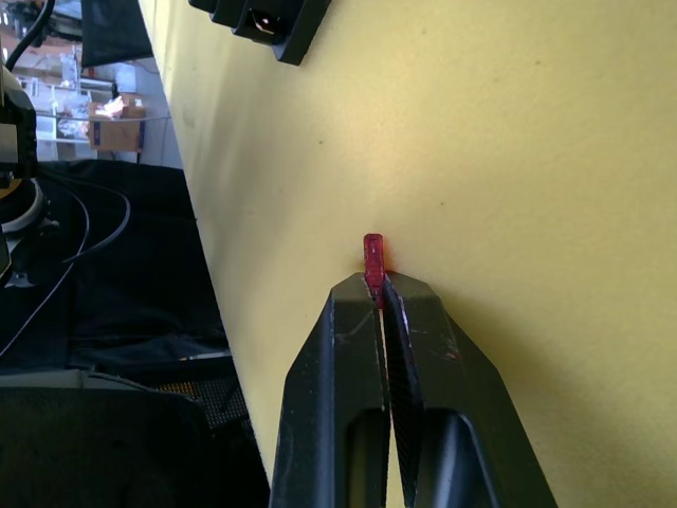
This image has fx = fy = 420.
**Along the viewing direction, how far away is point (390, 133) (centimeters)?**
Relative to the camera, point (390, 133) sits at a depth of 10.0 cm.

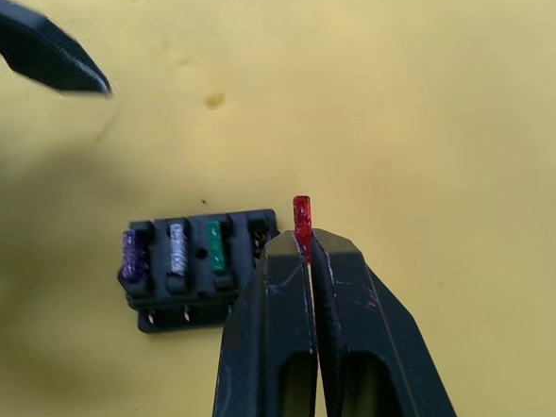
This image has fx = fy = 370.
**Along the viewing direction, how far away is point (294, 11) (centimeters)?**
Relative to the camera, point (294, 11) sits at a depth of 23.9 cm.

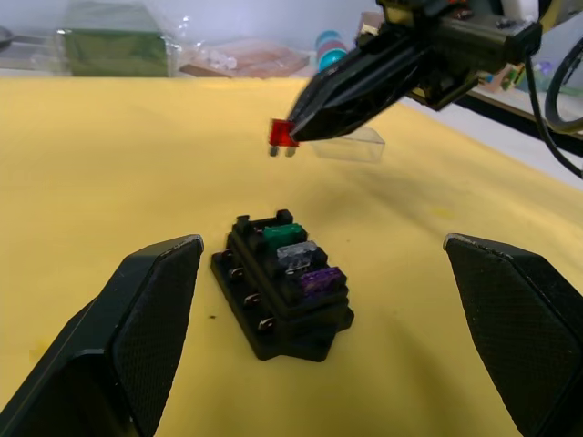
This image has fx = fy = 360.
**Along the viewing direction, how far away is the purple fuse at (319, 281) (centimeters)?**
Relative to the camera, the purple fuse at (319, 281) sits at a depth of 14.5 cm.

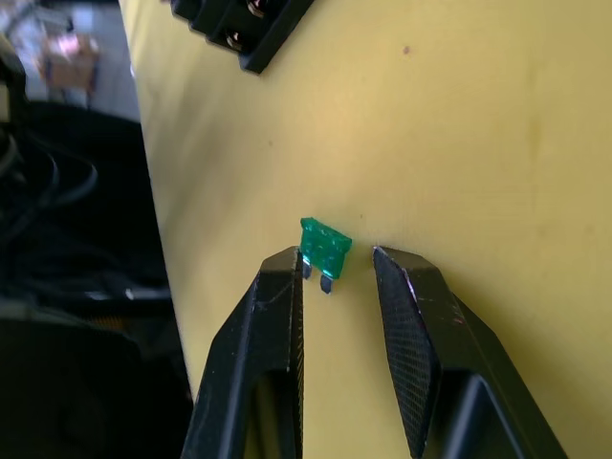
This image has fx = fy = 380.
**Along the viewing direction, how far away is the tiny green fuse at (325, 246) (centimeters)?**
Relative to the camera, the tiny green fuse at (325, 246) sits at a depth of 10.8 cm.

